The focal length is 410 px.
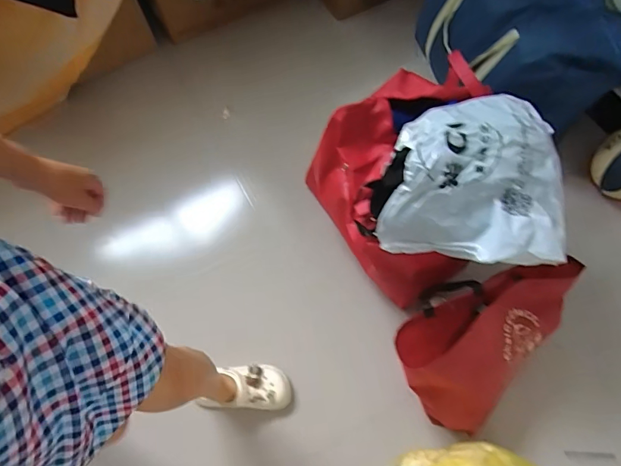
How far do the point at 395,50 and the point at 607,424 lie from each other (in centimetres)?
142.8

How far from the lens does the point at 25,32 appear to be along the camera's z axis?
3.241 feet

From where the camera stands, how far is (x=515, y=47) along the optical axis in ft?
3.307

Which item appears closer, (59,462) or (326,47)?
(59,462)

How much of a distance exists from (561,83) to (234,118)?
4.026ft

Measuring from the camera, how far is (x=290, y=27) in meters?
1.510

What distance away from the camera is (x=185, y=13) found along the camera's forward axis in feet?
4.288

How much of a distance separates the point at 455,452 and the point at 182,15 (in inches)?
58.05

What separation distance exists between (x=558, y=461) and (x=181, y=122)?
173.7 cm

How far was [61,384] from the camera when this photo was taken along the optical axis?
465mm

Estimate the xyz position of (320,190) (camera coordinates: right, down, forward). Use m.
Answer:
(0.030, -0.124, 1.176)

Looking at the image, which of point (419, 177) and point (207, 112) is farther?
point (207, 112)

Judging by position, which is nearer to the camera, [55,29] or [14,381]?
[14,381]

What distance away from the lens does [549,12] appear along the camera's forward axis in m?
0.956

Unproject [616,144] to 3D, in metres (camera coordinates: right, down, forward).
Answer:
(0.830, -0.242, 1.101)

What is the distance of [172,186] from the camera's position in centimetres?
201.7

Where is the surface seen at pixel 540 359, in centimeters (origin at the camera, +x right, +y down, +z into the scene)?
(71.0, 38.9, 125.7)

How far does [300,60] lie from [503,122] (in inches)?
42.25

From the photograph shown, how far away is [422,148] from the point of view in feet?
2.527

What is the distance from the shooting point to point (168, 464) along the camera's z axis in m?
1.112

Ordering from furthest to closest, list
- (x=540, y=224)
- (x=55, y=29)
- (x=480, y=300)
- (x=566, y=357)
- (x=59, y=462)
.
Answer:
(x=566, y=357) > (x=55, y=29) > (x=480, y=300) > (x=540, y=224) > (x=59, y=462)

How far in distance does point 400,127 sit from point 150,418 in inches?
40.40

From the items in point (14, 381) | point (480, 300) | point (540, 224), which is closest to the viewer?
point (14, 381)
